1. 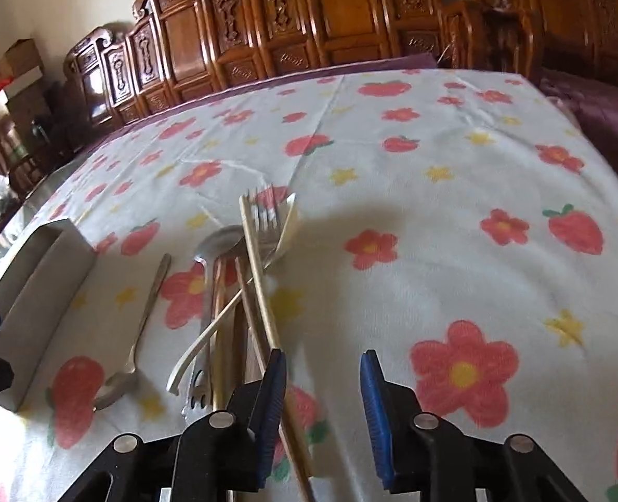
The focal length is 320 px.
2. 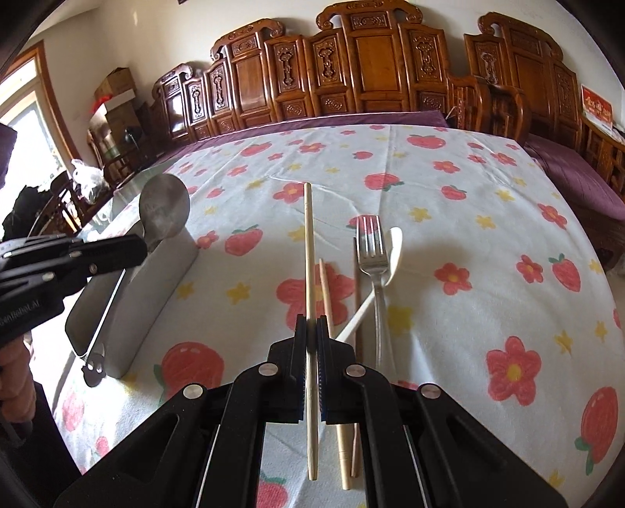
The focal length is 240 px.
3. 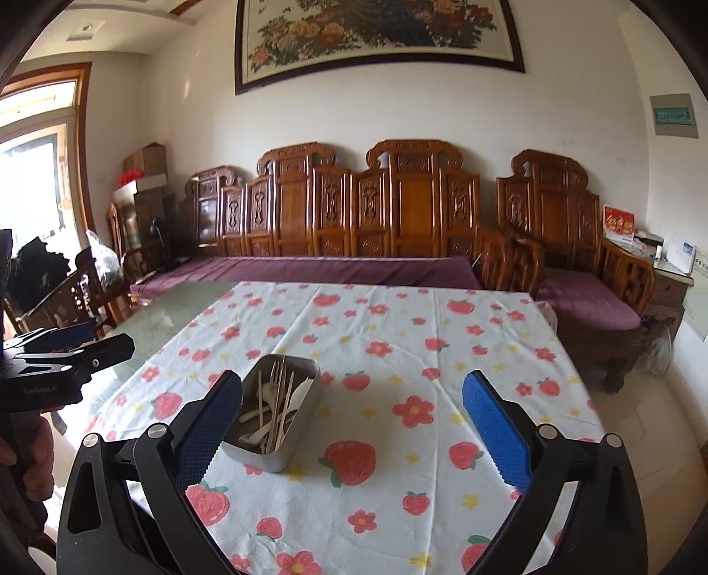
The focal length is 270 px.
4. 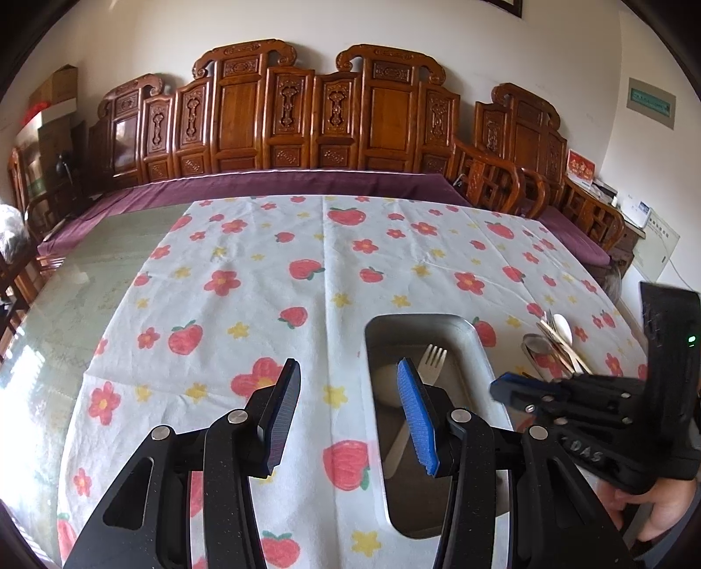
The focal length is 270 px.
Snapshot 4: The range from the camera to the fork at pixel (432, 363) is 28.2 cm.
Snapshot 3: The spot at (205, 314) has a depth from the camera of 76.6 cm.
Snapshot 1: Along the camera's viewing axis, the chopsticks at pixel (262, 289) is 18.9 cm out.
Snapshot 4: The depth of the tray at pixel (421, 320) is 28.0 cm.
